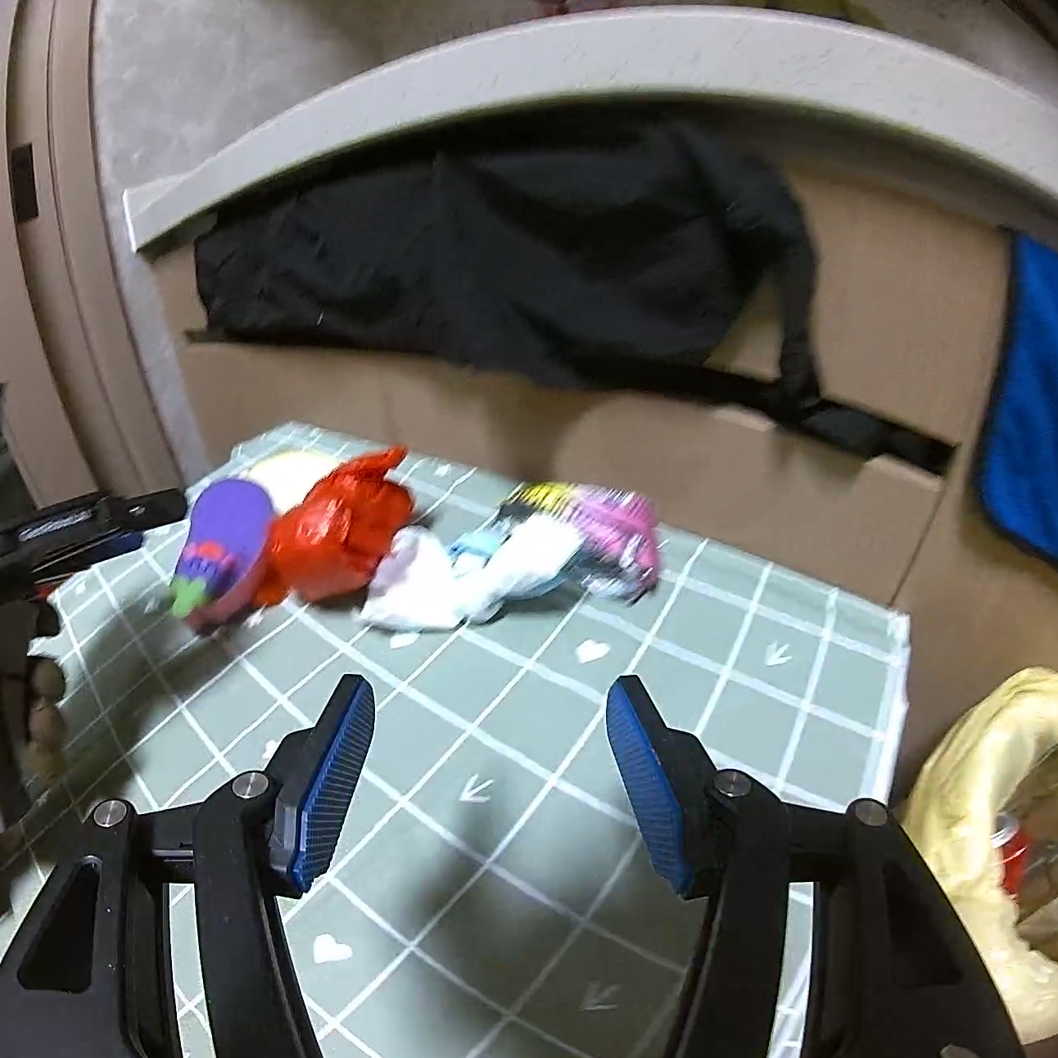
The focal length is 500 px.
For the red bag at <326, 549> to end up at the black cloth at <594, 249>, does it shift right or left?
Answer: Right.
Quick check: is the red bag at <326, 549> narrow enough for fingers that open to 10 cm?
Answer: Yes.
